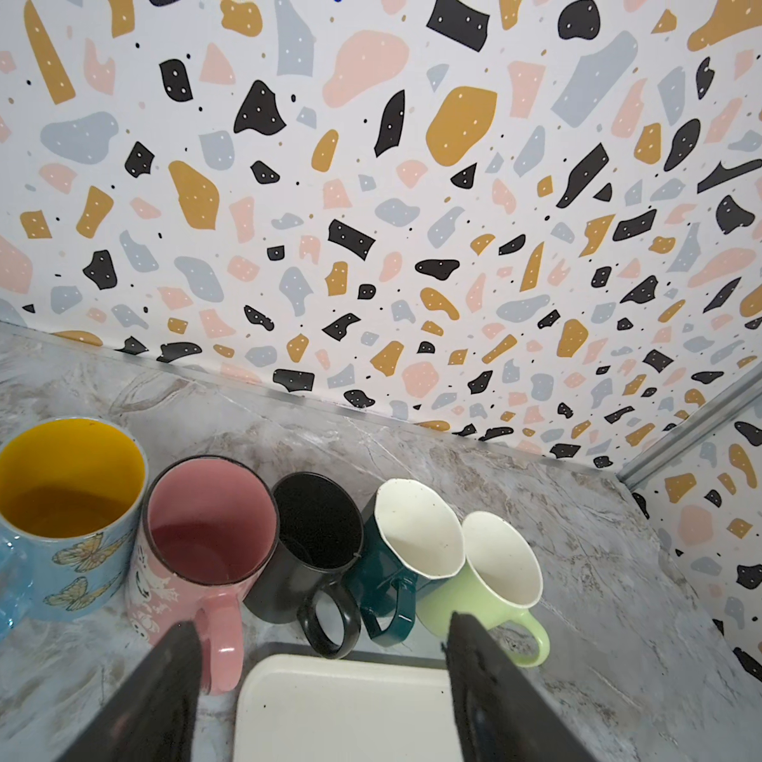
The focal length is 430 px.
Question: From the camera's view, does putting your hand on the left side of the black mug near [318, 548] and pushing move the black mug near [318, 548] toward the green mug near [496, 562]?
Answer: yes

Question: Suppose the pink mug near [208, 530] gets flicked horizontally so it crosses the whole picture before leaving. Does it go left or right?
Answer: right

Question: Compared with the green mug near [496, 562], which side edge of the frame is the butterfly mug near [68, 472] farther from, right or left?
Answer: right

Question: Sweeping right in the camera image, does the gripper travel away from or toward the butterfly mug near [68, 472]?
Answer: away from

